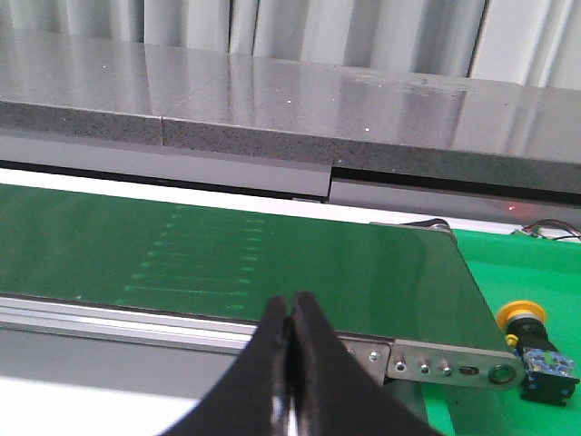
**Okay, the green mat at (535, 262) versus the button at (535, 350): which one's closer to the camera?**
button

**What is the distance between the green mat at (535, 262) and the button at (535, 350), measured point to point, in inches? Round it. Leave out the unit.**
7

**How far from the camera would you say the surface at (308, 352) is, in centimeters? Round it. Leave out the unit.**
8

